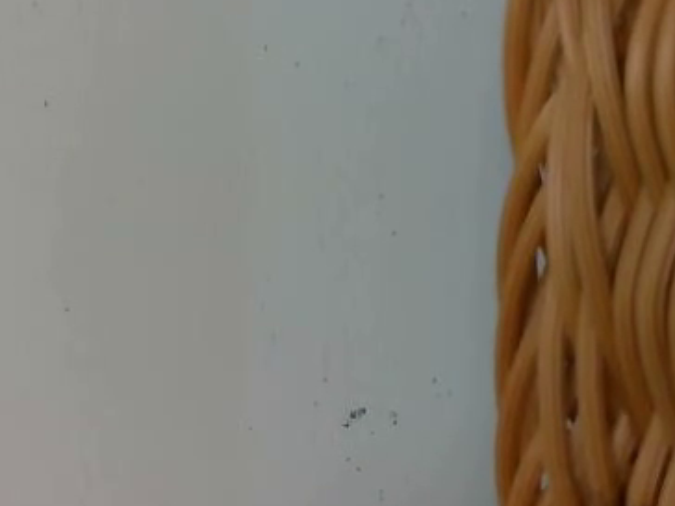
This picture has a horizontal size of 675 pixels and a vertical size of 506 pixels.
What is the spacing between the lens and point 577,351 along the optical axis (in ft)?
0.437

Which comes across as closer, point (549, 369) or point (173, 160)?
point (549, 369)

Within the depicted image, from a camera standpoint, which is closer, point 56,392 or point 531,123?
point 531,123

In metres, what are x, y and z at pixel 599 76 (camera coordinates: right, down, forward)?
(0.029, -0.019, 0.126)

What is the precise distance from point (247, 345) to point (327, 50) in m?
0.072

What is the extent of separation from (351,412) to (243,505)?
36 mm

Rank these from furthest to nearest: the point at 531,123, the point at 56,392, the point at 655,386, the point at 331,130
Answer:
the point at 331,130 > the point at 56,392 > the point at 531,123 > the point at 655,386

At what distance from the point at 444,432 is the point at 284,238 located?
0.241 ft

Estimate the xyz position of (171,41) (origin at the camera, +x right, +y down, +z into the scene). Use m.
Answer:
(-0.036, -0.046, 0.246)

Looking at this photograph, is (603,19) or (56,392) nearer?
(603,19)

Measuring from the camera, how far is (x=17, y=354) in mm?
229

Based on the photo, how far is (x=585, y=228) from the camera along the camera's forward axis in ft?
0.425

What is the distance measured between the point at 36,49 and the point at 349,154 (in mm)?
82

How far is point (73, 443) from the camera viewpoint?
0.778 ft

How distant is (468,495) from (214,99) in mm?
130

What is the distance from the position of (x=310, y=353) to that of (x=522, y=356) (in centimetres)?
13.1

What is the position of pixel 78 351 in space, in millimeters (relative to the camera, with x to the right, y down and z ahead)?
(-54, 21, 237)

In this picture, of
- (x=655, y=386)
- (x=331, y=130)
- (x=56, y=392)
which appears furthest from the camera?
(x=331, y=130)

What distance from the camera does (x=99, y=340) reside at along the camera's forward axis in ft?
0.785

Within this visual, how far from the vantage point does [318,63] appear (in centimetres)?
26.9

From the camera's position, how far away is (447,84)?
0.965 ft

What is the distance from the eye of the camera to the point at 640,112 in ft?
0.397

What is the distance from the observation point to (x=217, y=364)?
25.8 centimetres
